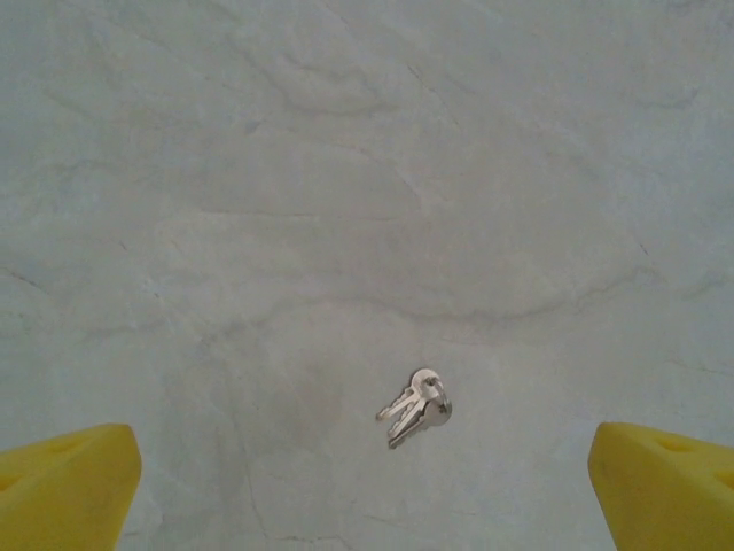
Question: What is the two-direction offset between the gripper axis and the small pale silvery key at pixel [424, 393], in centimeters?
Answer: 3.4cm right, 9.0cm down

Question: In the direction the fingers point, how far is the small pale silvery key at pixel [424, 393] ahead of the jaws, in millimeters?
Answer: 122mm

